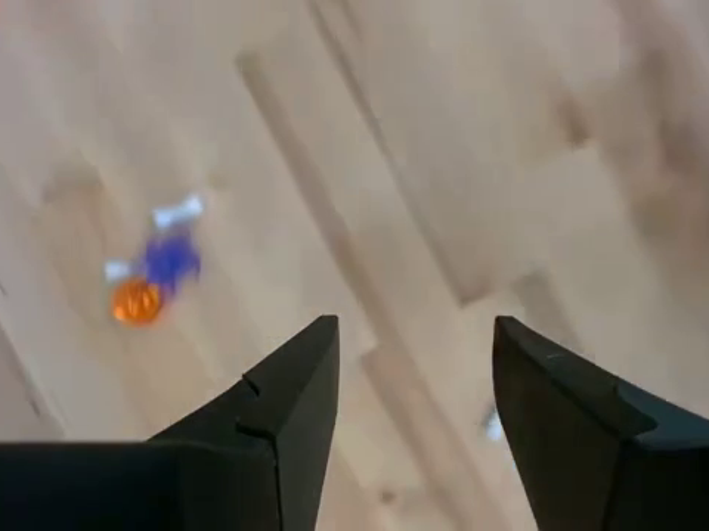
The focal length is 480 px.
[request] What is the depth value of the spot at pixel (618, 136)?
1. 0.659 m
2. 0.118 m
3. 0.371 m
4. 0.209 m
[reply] 4
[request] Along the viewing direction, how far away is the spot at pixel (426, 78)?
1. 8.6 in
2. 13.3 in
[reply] 1
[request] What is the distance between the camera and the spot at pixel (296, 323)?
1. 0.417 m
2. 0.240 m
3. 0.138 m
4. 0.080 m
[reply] 2
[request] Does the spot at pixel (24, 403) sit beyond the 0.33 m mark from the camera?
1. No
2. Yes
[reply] 1
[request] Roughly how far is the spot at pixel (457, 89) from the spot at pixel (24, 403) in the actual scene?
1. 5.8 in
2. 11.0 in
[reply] 2
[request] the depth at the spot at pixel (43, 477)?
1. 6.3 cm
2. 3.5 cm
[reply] 2
